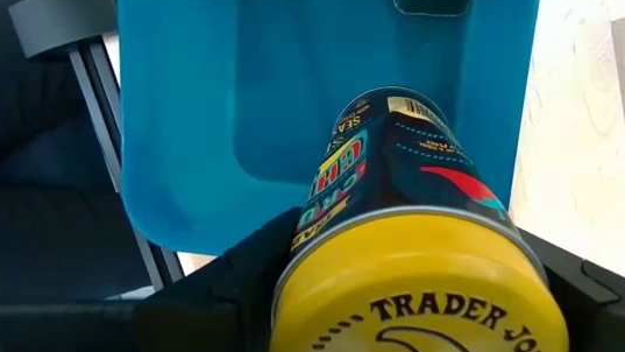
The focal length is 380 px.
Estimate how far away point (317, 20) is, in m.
0.17
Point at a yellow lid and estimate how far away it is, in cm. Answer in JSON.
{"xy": [416, 294], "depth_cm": 5.4}
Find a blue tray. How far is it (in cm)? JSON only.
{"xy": [265, 32], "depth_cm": 17.5}
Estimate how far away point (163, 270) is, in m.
0.21
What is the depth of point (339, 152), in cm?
9.7
